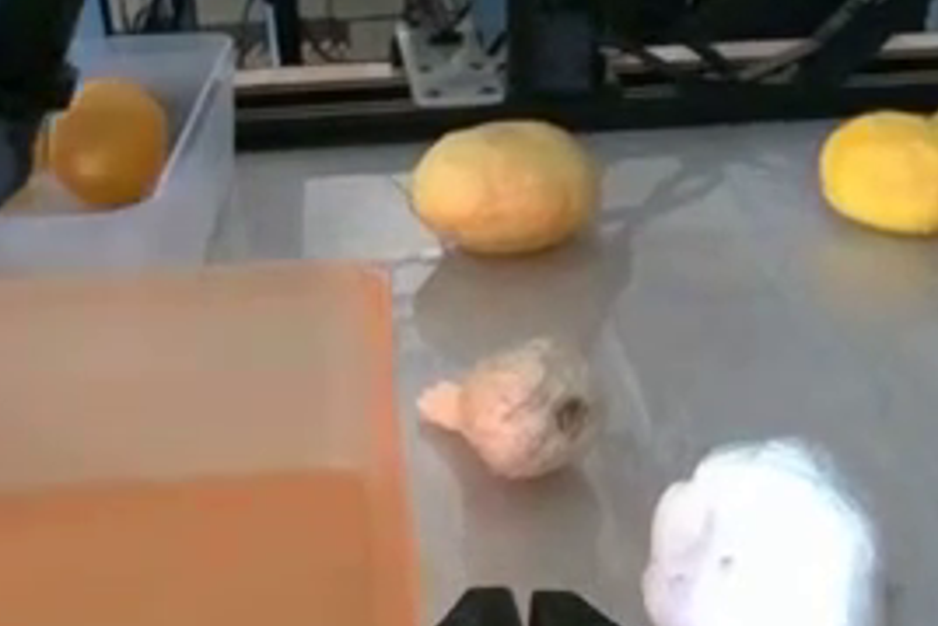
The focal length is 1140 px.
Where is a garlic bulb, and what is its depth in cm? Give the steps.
Pixel: (764, 592)
Edges: (649, 563), (876, 563)
Size in the image = 876 - 649 = 227 px
Real size ≈ 5.1 cm
Distance = focal length · real size / size in the image = 1140 · 5.1 / 227 = 25.6 cm
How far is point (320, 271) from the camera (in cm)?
32.1
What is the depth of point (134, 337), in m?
0.327
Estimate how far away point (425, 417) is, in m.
0.374
